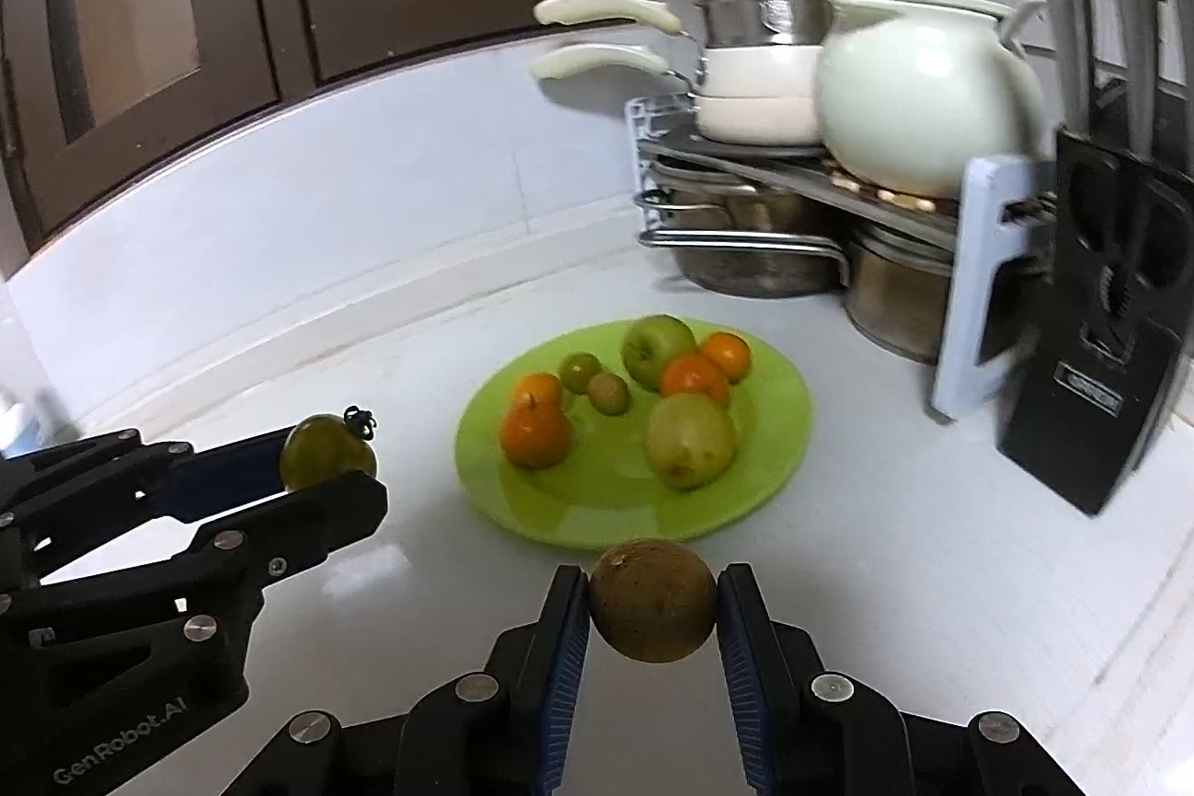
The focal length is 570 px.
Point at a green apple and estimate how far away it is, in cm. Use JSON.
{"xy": [656, 337], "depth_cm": 35.6}
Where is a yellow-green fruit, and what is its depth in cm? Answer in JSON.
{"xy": [329, 444], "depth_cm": 13.4}
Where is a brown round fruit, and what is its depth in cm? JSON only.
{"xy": [651, 594], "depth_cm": 10.7}
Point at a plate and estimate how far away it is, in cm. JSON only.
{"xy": [600, 499], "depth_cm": 30.5}
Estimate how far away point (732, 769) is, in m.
0.188
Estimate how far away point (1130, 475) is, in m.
0.267
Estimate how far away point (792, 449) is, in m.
0.300
